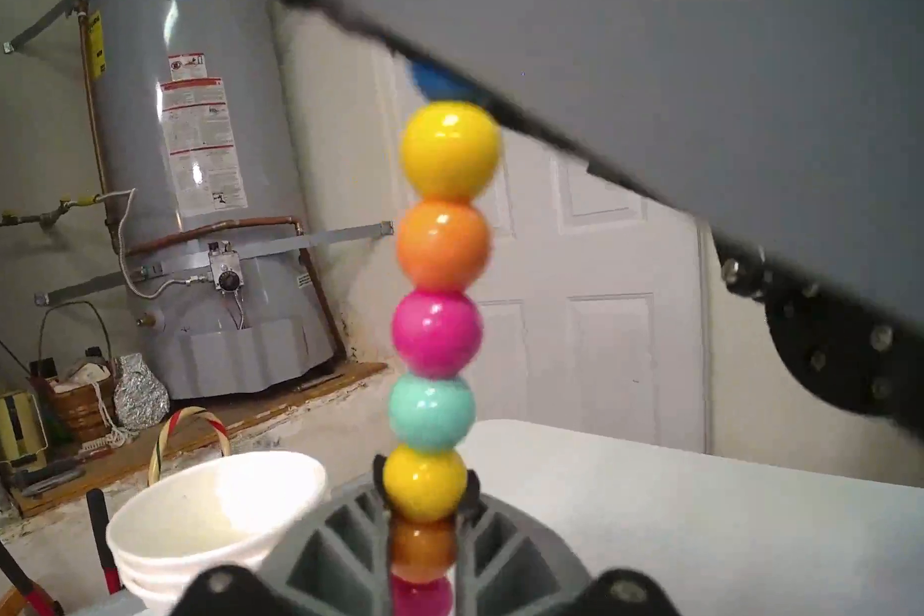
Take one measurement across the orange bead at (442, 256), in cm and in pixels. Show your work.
Real span ~ 1.5 cm
Opposite edges: (442, 290), (444, 201)
Span in pixels = sqrt((444 - 442)**2 + (290 - 201)**2) = 89 px
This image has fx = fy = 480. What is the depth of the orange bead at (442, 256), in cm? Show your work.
Distance from the camera = focal length * real span / span in pixels = 480 * 1.5 / 89 = 8.1 cm
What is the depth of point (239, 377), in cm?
135.2
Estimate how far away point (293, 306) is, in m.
1.48
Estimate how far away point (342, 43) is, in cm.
146.0
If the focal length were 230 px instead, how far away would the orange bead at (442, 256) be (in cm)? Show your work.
Distance from the camera = focal length * real span / span in pixels = 230 * 1.5 / 89 = 3.9 cm
